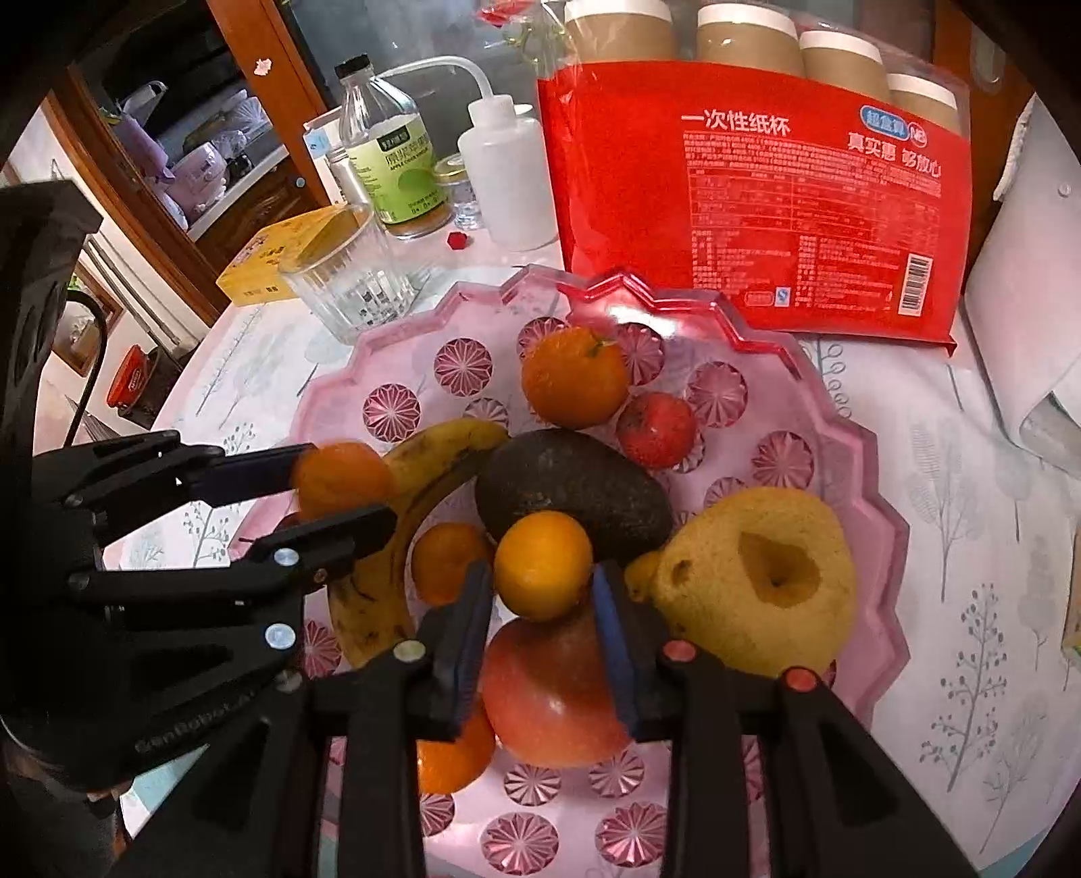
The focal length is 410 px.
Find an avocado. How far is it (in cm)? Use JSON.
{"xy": [565, 471], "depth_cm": 15.4}
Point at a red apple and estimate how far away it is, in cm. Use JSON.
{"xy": [546, 693], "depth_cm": 11.4}
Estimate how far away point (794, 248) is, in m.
0.161
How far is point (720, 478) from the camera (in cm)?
17.2
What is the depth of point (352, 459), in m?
0.135
